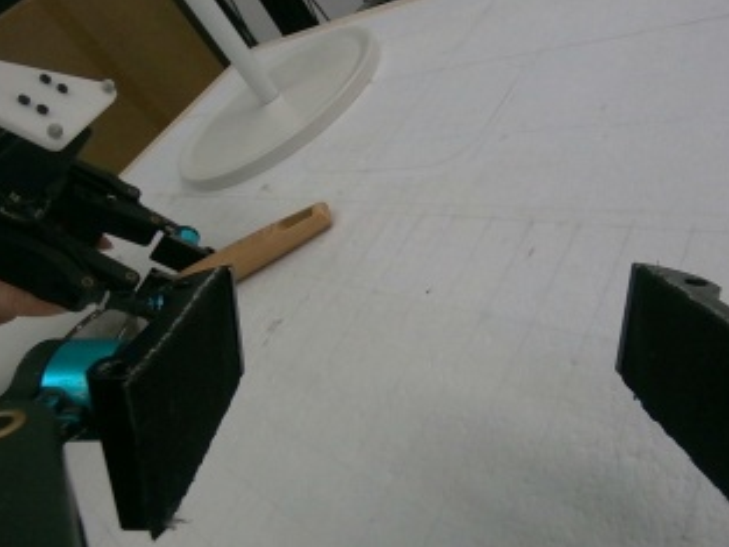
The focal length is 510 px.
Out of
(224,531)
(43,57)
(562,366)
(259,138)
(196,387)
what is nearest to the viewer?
(196,387)

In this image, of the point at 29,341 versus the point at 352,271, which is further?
the point at 29,341

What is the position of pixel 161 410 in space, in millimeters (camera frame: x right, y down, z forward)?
(-28, 19, 72)

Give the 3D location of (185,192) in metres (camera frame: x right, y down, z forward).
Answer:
(-0.157, -0.072, 0.448)

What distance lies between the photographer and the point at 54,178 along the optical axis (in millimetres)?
242

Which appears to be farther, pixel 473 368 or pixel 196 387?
pixel 473 368

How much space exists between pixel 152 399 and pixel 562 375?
12.7 centimetres

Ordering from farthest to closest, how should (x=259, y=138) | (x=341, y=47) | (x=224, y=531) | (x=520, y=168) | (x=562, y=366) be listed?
(x=341, y=47), (x=259, y=138), (x=520, y=168), (x=224, y=531), (x=562, y=366)

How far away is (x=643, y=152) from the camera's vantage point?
7.81 inches

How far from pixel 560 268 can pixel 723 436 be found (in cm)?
11.6

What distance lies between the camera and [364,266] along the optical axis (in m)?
0.245

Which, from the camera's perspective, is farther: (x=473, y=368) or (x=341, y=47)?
(x=341, y=47)

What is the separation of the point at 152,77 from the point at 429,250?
192.0 centimetres

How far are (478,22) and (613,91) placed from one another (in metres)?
0.165

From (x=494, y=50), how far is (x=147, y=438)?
12.66 inches

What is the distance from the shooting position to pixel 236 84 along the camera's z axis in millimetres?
602

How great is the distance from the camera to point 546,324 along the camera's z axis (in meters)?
0.172

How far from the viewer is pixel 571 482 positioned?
0.446 ft

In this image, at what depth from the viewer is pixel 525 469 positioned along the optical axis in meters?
0.145

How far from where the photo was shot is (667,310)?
84mm

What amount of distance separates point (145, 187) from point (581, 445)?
0.491 metres

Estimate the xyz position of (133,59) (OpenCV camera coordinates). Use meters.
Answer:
(-0.806, -0.751, 1.784)

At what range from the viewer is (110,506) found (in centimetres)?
22.8
